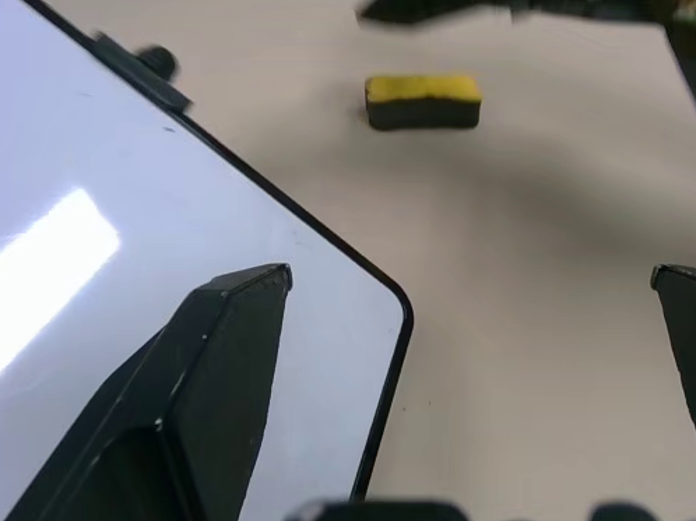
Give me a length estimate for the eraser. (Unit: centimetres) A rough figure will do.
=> around 7 centimetres
